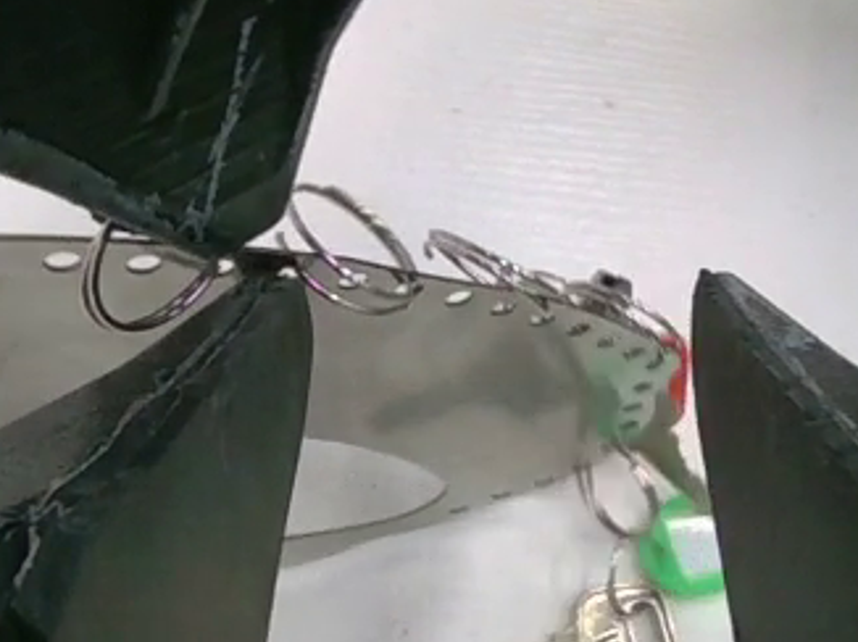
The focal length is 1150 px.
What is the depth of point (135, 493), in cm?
8.4
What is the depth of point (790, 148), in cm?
30.1
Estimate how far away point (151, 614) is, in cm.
8.7
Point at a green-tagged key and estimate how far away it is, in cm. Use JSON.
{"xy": [682, 567], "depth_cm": 25.0}
